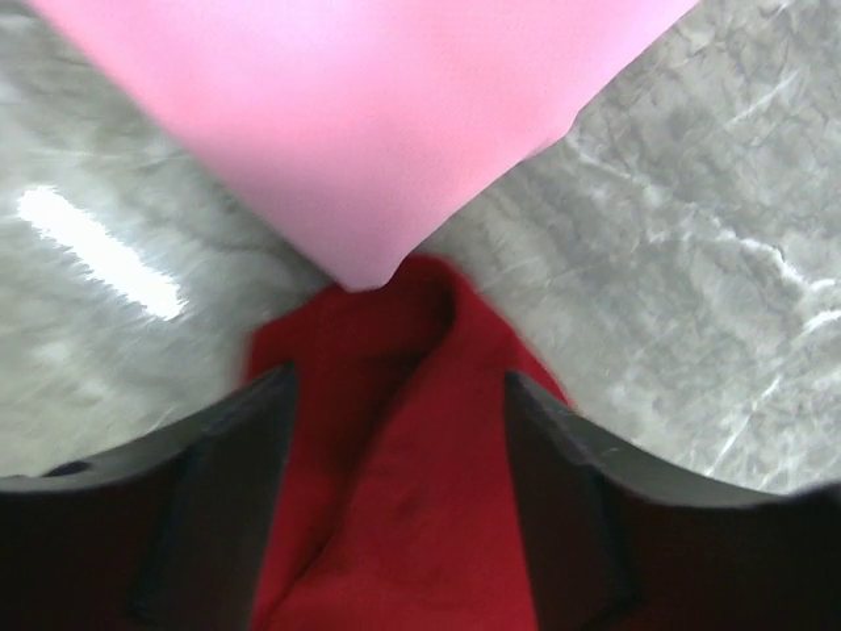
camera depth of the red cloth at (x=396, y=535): 17.3 cm
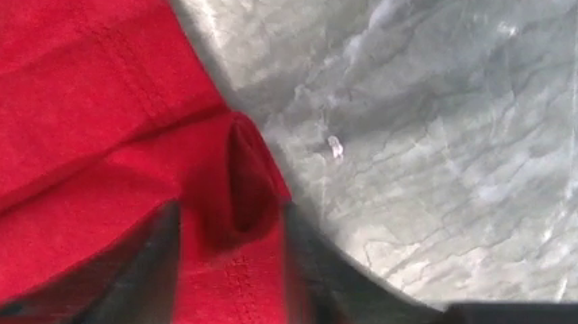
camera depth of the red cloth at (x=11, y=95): 15.5 cm
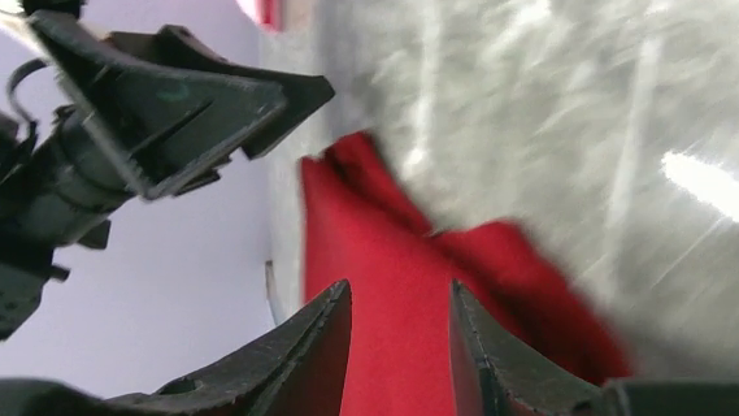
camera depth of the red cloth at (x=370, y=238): 23.5 cm
